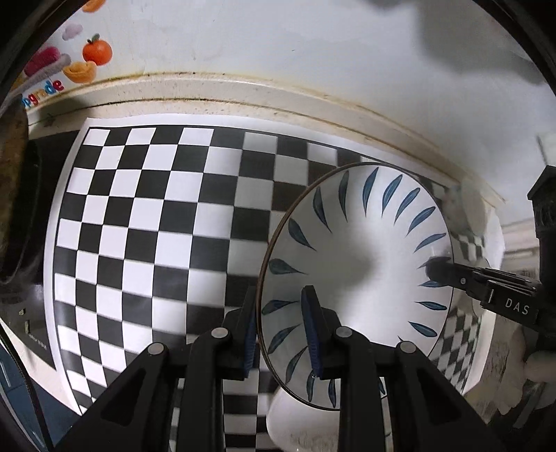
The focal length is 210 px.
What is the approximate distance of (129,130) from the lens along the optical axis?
0.714ft

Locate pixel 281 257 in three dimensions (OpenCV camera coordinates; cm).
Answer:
(0.2, 1.5, 14.0)

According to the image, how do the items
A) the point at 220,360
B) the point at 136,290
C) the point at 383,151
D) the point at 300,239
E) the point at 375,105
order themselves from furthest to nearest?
1. the point at 383,151
2. the point at 375,105
3. the point at 136,290
4. the point at 300,239
5. the point at 220,360

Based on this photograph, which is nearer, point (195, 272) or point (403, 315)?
point (403, 315)

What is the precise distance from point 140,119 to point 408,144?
43.7 centimetres

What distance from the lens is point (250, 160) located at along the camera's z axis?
0.249 meters

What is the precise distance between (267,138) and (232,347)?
253 mm

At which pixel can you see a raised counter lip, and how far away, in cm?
(243, 94), 25.9 cm

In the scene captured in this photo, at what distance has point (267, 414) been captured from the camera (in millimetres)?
197

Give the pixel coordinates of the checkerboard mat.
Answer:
(146, 223)

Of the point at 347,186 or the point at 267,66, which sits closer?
the point at 347,186

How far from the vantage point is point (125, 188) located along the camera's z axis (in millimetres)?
207

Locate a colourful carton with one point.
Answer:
(70, 66)

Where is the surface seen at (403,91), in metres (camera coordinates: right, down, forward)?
(0.177, -0.206, 0.216)

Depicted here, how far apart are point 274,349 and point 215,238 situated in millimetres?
138

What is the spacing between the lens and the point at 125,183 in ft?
0.683

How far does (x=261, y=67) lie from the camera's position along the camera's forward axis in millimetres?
229

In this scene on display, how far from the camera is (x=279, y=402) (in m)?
0.203

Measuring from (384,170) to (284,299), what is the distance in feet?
0.421

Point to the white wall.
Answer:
(278, 45)

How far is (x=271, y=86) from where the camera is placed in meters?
0.251
